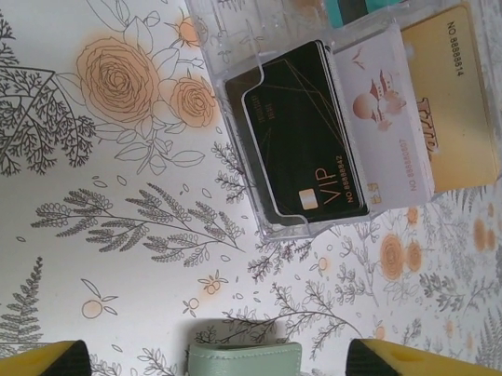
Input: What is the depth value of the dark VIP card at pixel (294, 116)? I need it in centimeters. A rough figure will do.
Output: 18
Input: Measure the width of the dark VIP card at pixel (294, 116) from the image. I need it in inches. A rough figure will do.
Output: 2
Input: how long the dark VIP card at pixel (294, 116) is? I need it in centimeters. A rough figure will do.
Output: 9
